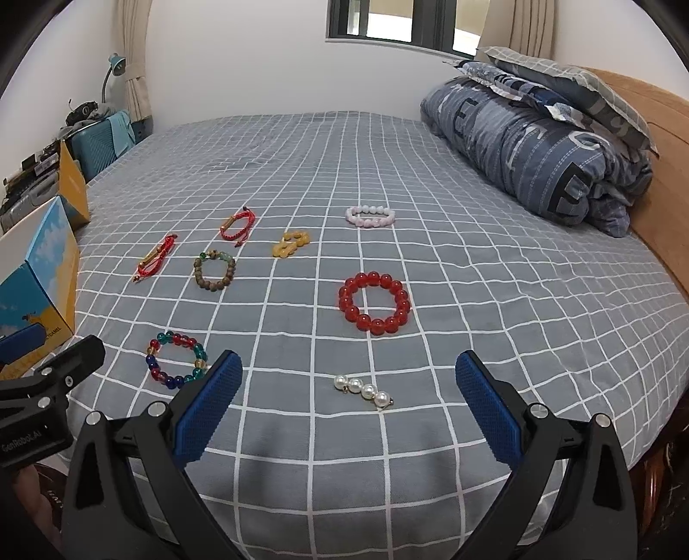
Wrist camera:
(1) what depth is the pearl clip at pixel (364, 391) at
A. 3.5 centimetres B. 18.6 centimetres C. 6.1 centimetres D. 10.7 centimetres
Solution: B
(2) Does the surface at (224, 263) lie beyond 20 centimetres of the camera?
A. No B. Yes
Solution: B
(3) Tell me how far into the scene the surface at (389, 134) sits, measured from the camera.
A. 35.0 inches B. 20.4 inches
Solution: A
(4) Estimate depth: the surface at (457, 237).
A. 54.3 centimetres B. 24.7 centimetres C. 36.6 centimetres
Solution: C
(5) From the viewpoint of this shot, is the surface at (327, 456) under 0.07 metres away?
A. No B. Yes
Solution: A
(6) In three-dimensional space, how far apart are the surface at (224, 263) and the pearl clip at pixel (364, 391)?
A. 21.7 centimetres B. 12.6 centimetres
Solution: A
